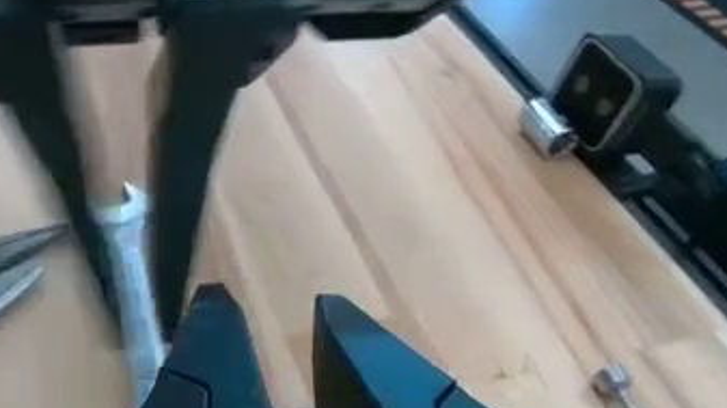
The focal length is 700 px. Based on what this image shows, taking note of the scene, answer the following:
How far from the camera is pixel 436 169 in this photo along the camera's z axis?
1.111 feet

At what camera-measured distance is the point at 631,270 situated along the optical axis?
0.32 meters

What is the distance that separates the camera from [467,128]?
0.37 metres

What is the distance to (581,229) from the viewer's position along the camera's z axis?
0.33 metres

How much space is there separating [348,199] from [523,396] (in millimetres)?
108

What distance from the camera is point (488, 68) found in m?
0.42

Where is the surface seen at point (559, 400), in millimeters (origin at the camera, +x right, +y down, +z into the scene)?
(68, 70, 258)

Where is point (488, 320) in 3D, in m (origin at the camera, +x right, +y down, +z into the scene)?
(0.047, 0.045, 0.277)

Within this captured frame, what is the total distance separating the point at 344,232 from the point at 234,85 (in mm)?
144

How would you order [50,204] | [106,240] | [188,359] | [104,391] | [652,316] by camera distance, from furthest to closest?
[652,316]
[50,204]
[104,391]
[106,240]
[188,359]

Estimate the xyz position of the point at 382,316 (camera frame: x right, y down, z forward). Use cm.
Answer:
(0.6, 4.2, 26.6)

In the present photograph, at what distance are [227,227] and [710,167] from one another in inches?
8.49

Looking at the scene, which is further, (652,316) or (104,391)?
(652,316)

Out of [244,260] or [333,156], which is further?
[333,156]

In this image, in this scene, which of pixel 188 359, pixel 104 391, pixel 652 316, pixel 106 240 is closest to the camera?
pixel 188 359

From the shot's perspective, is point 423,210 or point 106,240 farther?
point 423,210

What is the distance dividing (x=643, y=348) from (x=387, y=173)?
0.415 ft

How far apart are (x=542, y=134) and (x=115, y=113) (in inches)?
8.19

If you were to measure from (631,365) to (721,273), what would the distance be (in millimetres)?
83

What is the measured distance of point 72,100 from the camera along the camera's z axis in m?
0.15

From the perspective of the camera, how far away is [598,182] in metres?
0.36

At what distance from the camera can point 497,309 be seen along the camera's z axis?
11.14 inches

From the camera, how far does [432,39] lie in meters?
0.43
